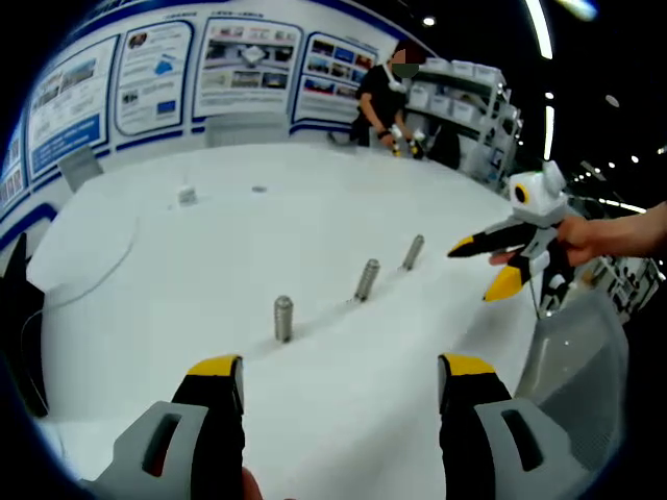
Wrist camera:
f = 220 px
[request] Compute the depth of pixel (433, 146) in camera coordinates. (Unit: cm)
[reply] 206.5 cm or so.
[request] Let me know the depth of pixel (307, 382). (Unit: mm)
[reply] Its depth is about 174 mm.
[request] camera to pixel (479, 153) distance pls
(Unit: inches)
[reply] 74.6 in, roughly.
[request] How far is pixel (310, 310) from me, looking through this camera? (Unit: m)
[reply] 0.242 m.
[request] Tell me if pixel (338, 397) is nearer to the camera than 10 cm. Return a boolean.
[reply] false
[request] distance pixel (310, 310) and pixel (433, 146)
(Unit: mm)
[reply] About 2469 mm.
